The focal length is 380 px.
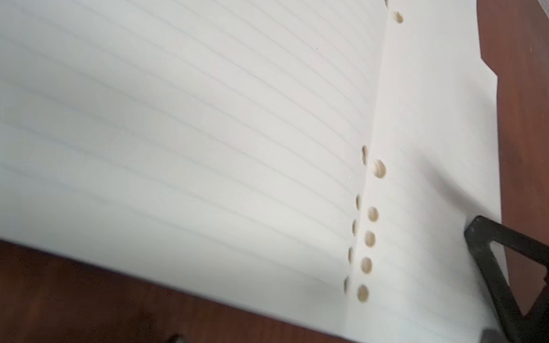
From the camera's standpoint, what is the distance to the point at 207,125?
4.86 inches

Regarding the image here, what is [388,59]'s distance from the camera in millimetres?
200

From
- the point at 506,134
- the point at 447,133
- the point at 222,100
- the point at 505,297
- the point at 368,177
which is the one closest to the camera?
the point at 222,100

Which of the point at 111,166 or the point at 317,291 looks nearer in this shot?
the point at 111,166

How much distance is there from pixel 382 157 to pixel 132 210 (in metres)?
0.11

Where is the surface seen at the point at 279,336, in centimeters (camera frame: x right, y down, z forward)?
(0.3, 4.9, 12.9)

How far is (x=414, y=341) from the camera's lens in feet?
0.54

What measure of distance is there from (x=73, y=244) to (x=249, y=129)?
0.189 ft

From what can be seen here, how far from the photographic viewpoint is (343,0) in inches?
7.32

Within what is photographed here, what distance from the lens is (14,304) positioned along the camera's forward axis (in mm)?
95

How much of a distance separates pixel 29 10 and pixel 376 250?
13.8 cm

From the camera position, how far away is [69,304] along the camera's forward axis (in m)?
0.10

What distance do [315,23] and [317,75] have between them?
2.6 cm

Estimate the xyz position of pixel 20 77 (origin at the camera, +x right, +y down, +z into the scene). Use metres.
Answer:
(-0.059, -0.022, 0.100)

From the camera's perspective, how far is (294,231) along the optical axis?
13.7cm

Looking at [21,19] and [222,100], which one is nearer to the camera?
[21,19]

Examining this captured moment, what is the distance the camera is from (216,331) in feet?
0.39

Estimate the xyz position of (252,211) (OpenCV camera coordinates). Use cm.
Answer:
(-0.6, 1.2, 12.8)

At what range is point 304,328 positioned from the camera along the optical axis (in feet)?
0.44

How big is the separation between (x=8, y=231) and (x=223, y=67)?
7.0cm

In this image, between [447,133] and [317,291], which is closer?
[317,291]

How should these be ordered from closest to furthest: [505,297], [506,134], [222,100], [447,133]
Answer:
[222,100] < [505,297] < [447,133] < [506,134]

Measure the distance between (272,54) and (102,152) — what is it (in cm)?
6.9
